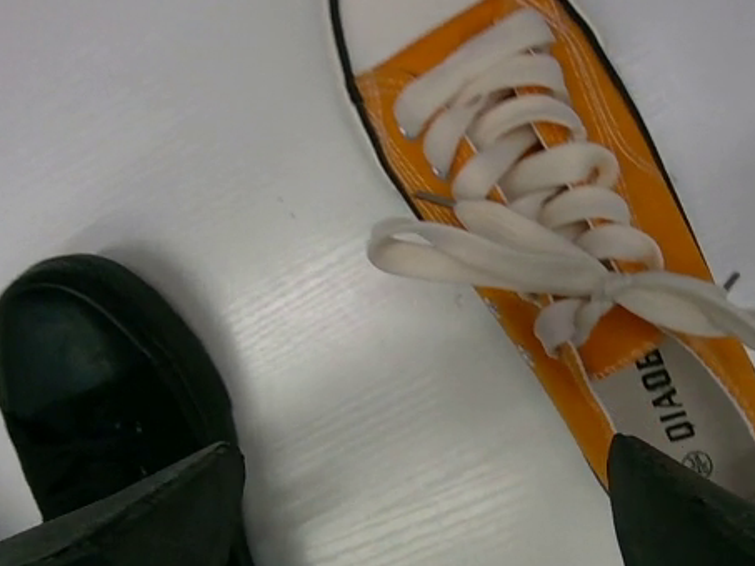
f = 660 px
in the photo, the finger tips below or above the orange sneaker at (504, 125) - Below
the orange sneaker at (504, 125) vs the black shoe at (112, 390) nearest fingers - The orange sneaker
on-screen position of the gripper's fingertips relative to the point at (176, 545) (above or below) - Above
